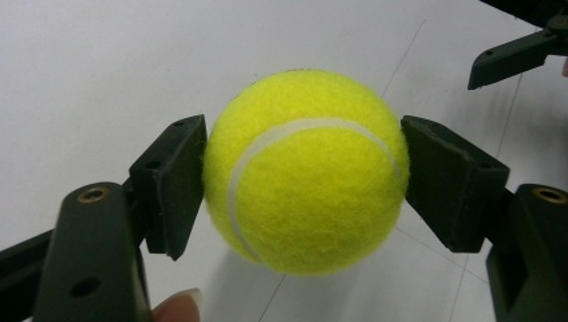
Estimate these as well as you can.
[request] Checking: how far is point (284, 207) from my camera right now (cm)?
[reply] Depth: 8.1 cm.
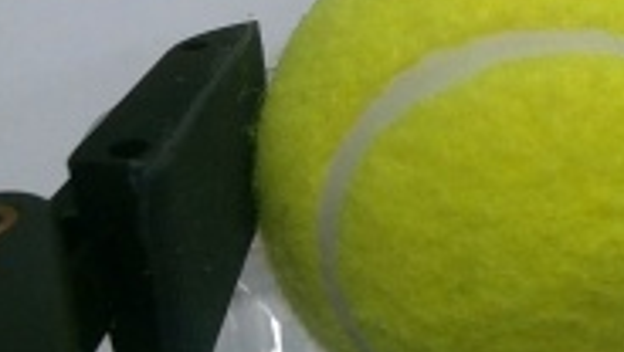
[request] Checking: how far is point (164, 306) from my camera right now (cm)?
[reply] Depth: 8.5 cm.
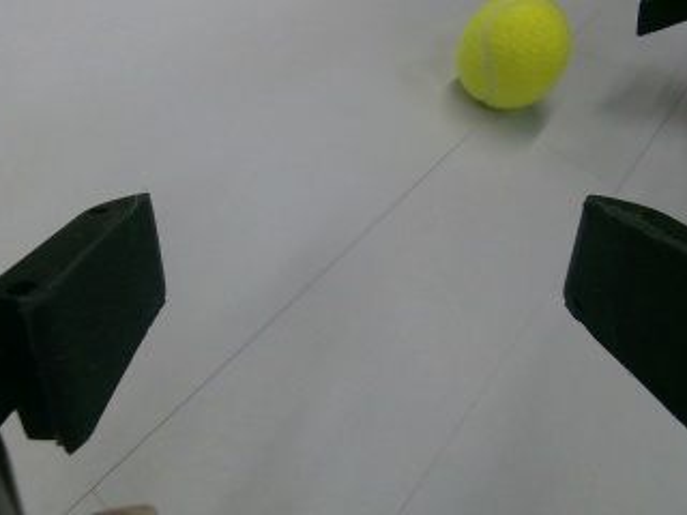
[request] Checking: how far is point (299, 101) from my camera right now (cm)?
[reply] Depth: 29.1 cm.
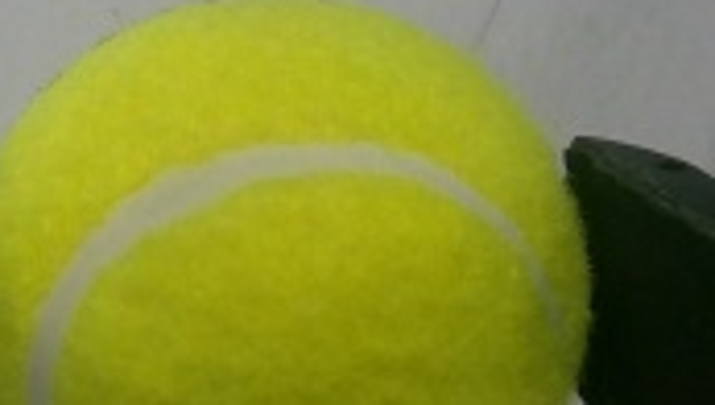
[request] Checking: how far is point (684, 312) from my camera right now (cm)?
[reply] Depth: 9.3 cm.
